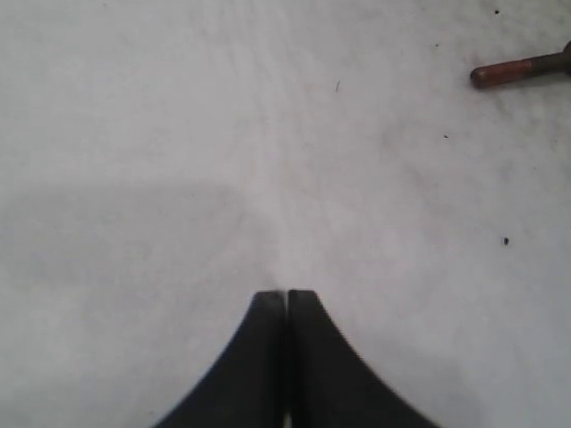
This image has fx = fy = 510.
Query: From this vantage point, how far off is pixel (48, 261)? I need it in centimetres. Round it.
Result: 16 cm
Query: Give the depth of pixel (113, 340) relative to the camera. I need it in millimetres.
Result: 155 mm
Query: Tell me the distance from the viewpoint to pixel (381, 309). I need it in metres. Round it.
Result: 0.19 m
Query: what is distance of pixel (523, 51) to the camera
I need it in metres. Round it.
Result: 0.28 m
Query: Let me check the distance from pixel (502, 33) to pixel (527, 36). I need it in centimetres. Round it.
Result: 2 cm
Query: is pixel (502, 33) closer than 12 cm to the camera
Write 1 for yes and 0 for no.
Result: 0
